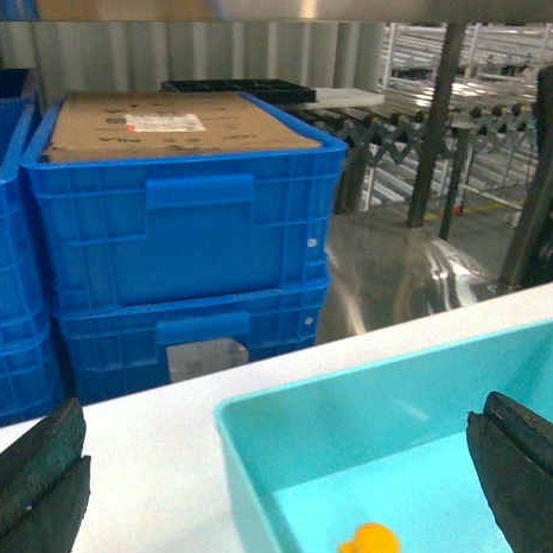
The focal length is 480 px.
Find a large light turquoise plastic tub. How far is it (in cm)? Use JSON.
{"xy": [317, 485], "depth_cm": 37.8}
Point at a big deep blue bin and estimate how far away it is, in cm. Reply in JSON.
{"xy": [177, 228], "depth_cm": 48.3}
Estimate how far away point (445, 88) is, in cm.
126.9
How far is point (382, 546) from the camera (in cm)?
27.5
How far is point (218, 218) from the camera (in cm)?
48.9
